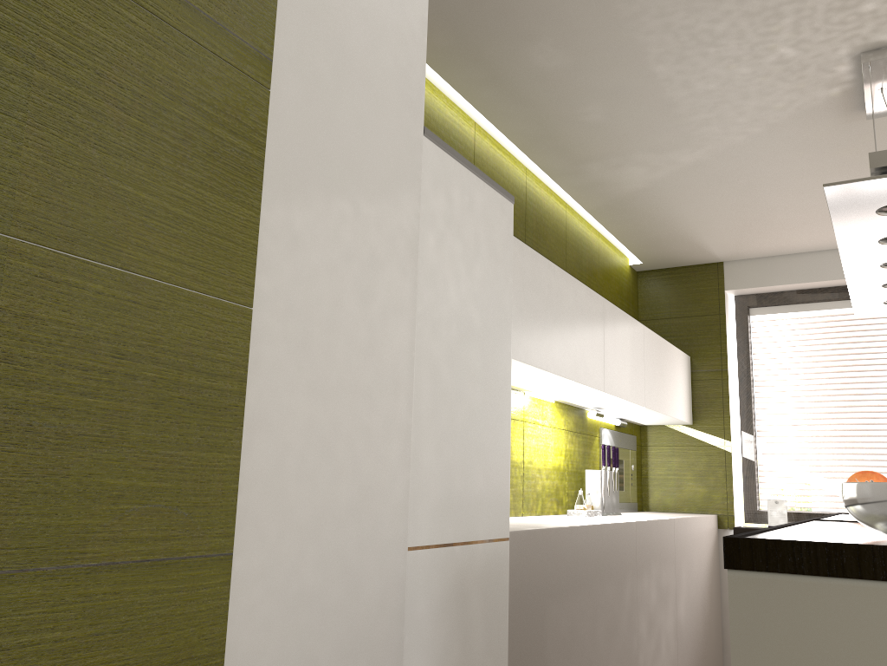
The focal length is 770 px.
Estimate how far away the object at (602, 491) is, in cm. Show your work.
Edges: (607, 468), (607, 515)
Real size ≈ 23.8 cm
Apparent size = 515 - 468 = 47 px
Depth = focal length * real size / apparent size = 770 * 23.8 / 47 = 389.9 cm
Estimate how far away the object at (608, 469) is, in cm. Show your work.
Edges: (609, 446), (609, 493)
Real size ≈ 24.0 cm
Apparent size = 493 - 446 = 47 px
Depth = focal length * real size / apparent size = 770 * 24.0 / 47 = 393.2 cm
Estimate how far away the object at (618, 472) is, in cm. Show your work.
Edges: (618, 448), (618, 490)
Real size ≈ 22.3 cm
Apparent size = 490 - 448 = 42 px
Depth = focal length * real size / apparent size = 770 * 22.3 / 42 = 408.8 cm
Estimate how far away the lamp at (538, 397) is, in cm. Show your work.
Edges: (525, 394), (553, 400)
Real size ≈ 13.7 cm
Apparent size = sqrt((553 - 525)^2 + (400 - 394)^2) = 29 px
Depth = focal length * real size / apparent size = 770 * 13.7 / 29 = 363.8 cm
